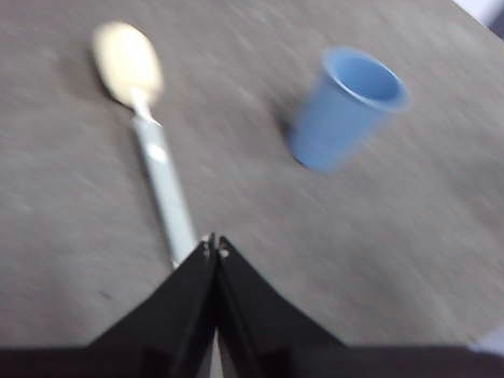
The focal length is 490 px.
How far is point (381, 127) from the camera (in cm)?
60.6
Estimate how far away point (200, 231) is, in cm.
40.7
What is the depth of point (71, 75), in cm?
48.3
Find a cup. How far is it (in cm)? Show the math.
Location: (341, 122)
Endpoints: (289, 146), (381, 65)
Size in pixels = sqrt((381 - 289)^2 + (146 - 65)^2) = 123 px
Actual size: about 12.0 cm
Distance = focal length * actual size / size in pixels = 490 * 12.0 / 123 = 47.8 cm
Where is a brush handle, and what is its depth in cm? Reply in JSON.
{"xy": [171, 205], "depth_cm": 39.7}
